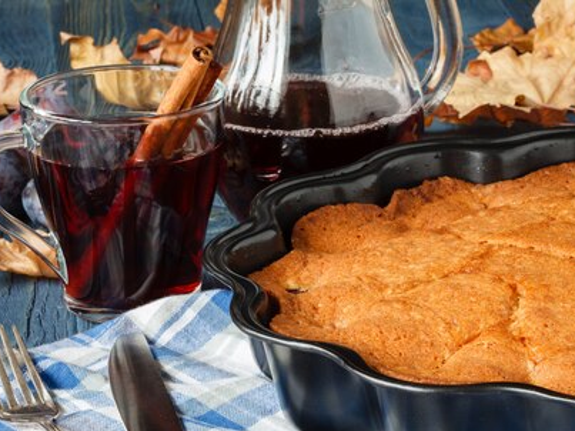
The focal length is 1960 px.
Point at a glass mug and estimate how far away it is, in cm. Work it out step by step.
Pixel: (109, 186)
Edges: (80, 69), (143, 303)
Size in the image = √((143 - 80)² + (303 - 69)²) = 242 px
Real size ≈ 10.1 cm
Distance = focal length · real size / size in the image = 1960 · 10.1 / 242 = 81.8 cm
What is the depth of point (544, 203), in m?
0.828
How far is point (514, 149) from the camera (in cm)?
85.5
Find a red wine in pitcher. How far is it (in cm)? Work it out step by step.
Pixel: (310, 133)
Edges: (226, 166), (417, 106)
Size in the image = √((417 - 226)² + (166 - 106)²) = 200 px
Real size ≈ 8.8 cm
Distance = focal length · real size / size in the image = 1960 · 8.8 / 200 = 86.2 cm
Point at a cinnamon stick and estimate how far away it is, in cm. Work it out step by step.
Pixel: (174, 103)
Edges: (140, 160), (207, 49)
Size in the image = √((207 - 140)² + (160 - 49)²) = 130 px
Real size ≈ 5.4 cm
Distance = focal length · real size / size in the image = 1960 · 5.4 / 130 = 81.4 cm
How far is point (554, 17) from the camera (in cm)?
107.6
